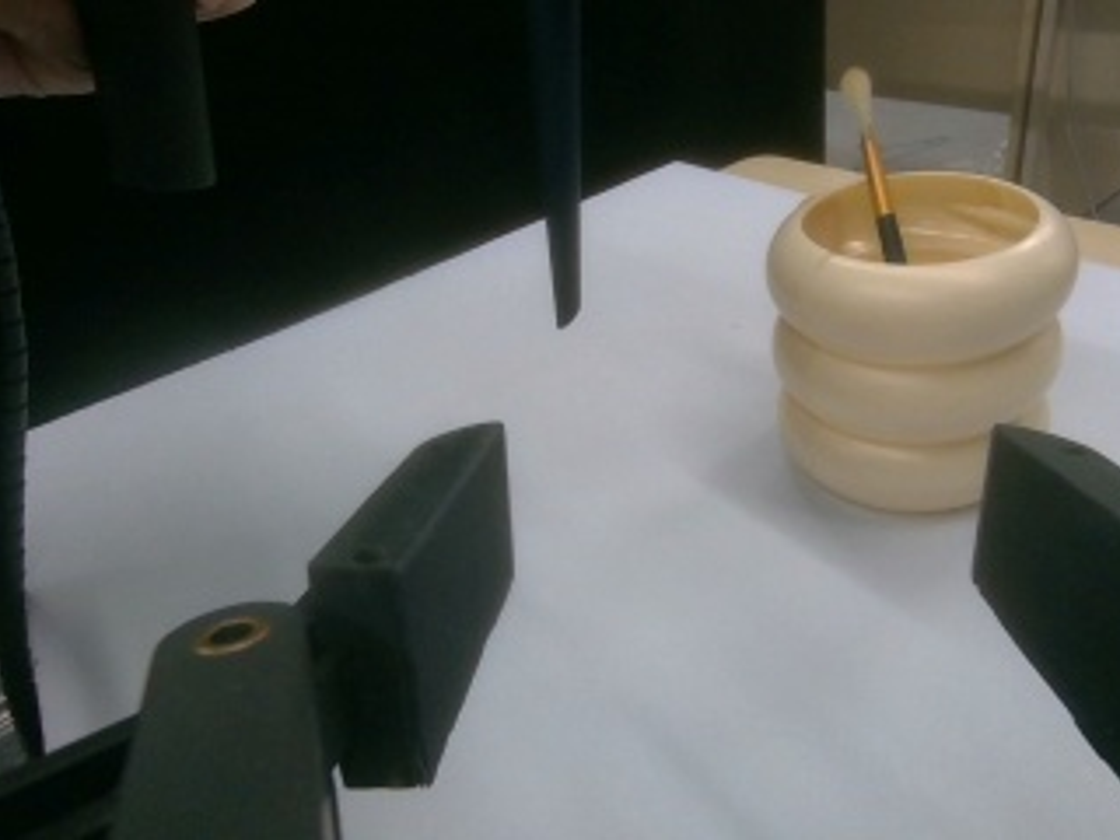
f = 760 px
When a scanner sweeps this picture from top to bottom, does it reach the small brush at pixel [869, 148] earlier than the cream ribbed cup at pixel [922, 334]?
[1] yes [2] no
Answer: 1
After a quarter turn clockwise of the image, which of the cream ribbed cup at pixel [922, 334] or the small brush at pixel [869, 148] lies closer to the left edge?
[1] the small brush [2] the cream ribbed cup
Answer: 2
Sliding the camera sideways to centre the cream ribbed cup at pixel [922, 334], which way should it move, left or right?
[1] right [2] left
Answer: 1
